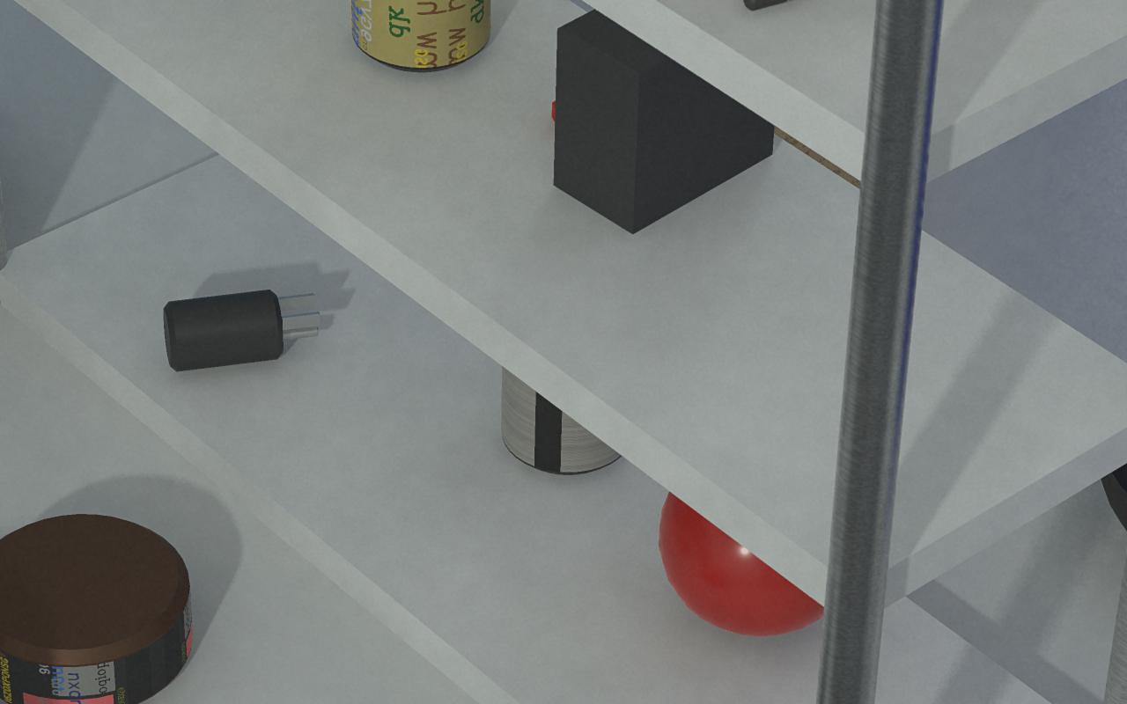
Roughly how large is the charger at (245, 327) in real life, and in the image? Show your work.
Physical size ≈ 6.4 cm
Edges: (164, 337), (320, 318)
Size in pixels = √((320 − 164)² + (337 − 318)²) = 157 px
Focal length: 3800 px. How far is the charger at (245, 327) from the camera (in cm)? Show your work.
Distance from the camera = focal length × physical size ÷ size in pixels = 3800 × 6.4 ÷ 157 = 154.9 cm
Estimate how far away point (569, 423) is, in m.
1.494
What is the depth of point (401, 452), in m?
1.525
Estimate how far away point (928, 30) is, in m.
1.070
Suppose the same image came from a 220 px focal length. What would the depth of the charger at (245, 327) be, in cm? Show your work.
Distance from the camera = focal length × physical size ÷ size in pixels = 220 × 6.4 ÷ 157 = 9.0 cm
